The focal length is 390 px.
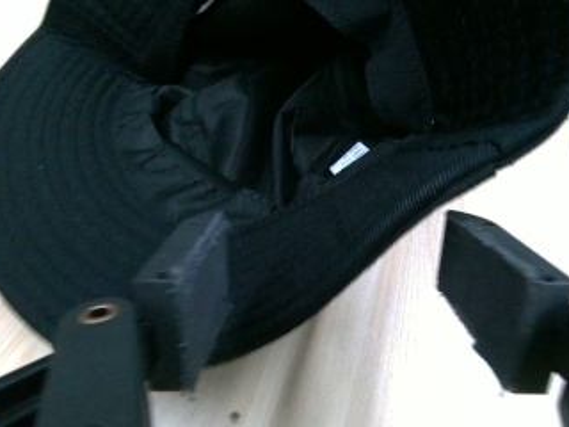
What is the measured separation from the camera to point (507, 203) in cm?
22.0

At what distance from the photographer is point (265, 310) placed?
0.383 ft

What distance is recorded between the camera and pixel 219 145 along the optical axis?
247mm

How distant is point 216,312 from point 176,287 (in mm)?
23

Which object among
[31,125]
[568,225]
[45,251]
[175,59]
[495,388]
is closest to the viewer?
[495,388]

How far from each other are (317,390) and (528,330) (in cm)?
12.0

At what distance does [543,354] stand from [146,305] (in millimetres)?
74

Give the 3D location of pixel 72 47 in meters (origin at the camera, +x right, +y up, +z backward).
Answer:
(-0.145, 0.114, -0.266)

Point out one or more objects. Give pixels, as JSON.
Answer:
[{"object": "small white label", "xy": [349, 157]}]

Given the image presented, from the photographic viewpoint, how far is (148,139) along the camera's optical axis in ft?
0.812

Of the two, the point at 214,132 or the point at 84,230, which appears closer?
the point at 84,230

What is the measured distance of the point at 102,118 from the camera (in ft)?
0.820

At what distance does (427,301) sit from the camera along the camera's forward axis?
0.623 ft

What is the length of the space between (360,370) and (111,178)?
171mm

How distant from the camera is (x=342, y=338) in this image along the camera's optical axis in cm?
18.3

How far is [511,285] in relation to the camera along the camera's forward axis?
7.2 centimetres

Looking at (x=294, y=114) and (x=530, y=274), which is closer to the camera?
(x=530, y=274)

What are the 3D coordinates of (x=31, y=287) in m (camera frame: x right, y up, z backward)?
(-0.115, -0.034, -0.179)
